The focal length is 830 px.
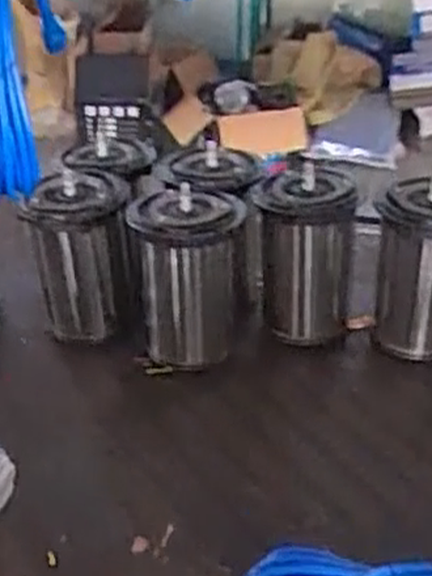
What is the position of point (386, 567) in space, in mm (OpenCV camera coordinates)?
(152, 248, 722)

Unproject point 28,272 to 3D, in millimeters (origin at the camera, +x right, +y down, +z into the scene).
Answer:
(-310, -24, 1377)

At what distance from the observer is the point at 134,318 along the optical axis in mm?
1127

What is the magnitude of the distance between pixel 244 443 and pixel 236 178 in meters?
0.365

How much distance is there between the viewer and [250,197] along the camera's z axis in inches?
43.02

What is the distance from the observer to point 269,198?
1.054 m

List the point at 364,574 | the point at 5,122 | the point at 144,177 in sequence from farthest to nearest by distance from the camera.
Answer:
the point at 144,177 > the point at 5,122 > the point at 364,574

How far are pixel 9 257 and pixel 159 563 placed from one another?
2.335 ft

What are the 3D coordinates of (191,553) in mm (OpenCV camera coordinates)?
(-24, 265, 811)

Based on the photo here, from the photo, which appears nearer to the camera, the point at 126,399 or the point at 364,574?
the point at 364,574

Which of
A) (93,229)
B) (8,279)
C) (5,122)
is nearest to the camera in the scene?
(5,122)

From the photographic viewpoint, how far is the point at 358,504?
87.4cm

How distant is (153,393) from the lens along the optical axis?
106.7cm

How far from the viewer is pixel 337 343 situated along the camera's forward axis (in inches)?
45.72

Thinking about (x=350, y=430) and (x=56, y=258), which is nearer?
(x=350, y=430)

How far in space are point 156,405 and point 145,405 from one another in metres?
0.019

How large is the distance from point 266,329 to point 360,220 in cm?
35.2

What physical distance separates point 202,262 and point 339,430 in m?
0.260

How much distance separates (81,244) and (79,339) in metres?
0.160

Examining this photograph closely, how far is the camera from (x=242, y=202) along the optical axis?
1.089 meters

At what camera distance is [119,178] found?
3.776 ft

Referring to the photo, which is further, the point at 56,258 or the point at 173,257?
the point at 56,258

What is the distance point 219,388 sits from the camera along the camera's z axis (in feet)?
3.482
